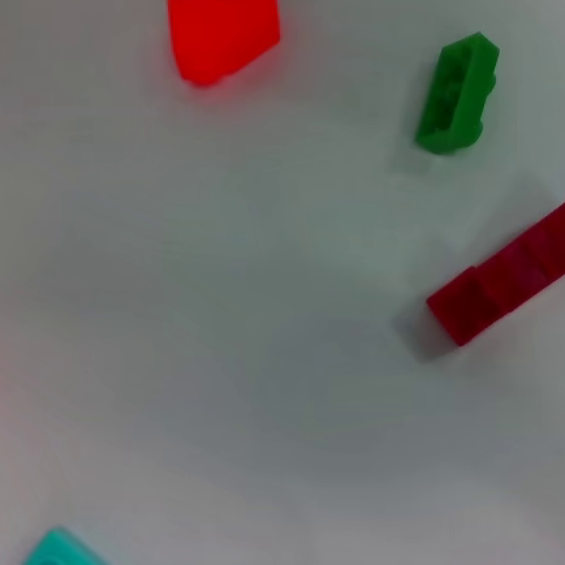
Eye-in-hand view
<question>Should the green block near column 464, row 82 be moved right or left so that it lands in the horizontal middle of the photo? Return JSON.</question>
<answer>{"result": "left"}</answer>
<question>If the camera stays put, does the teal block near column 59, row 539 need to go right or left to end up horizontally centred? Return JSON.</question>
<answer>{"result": "right"}</answer>
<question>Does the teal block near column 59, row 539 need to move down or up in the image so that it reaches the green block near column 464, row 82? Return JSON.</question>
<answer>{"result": "up"}</answer>
